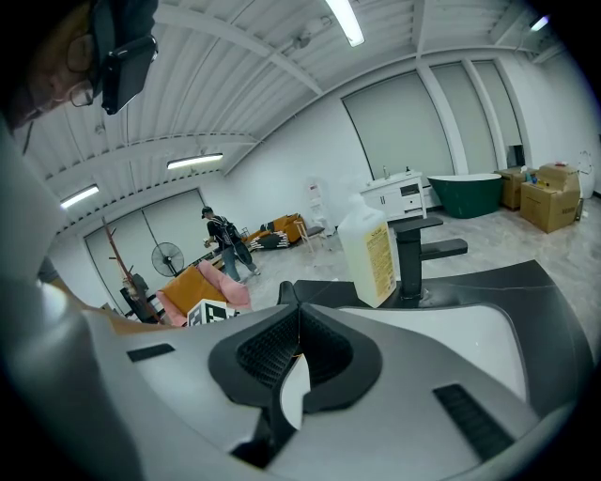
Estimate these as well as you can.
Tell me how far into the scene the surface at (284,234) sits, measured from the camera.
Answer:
2.87m
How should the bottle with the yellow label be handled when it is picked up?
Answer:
It should be grasped gently around its body and kept upright so that any contents do not spill.
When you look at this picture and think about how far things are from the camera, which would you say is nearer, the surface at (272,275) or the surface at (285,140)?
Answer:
the surface at (272,275)
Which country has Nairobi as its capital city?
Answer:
Kenya
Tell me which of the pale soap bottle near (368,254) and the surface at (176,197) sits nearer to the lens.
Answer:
the pale soap bottle near (368,254)
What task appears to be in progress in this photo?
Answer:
A gripper appears to be working at a sink, possibly to handle the items beside it.
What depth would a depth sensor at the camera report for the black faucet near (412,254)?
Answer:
0.21m
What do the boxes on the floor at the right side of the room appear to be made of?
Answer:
They appear to be made of cardboard.
